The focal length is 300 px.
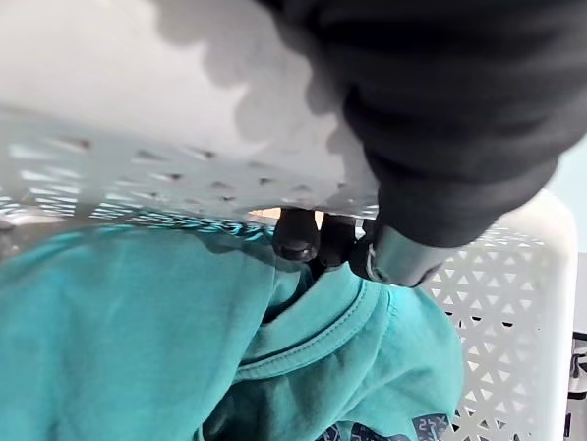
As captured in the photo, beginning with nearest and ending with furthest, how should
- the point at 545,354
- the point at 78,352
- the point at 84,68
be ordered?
the point at 84,68
the point at 78,352
the point at 545,354

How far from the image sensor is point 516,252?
0.570 feet

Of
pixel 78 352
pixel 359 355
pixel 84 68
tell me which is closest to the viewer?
pixel 84 68

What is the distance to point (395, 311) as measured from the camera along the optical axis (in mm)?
149

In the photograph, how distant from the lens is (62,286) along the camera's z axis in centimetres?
11.0

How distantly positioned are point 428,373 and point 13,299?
181mm

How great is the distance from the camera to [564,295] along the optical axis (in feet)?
0.52

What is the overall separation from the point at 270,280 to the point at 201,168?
0.06m

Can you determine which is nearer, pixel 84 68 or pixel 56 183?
pixel 84 68

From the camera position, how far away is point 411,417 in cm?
15.0

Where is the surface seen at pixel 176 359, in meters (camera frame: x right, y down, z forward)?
(-0.041, 0.049, 0.104)

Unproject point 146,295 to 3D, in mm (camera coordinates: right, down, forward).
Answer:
(-56, 29, 113)

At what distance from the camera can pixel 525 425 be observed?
162mm

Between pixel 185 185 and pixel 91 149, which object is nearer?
pixel 91 149

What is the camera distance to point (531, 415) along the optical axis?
161 millimetres

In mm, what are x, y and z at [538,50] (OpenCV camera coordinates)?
(30, -20, 36)

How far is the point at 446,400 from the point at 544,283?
0.279 ft

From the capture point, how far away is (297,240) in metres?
0.10

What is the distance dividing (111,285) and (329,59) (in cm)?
11.0

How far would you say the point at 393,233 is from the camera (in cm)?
7.7

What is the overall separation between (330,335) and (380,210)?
71 mm

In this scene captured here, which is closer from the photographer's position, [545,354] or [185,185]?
[185,185]

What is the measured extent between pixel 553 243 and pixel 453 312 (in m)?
0.07
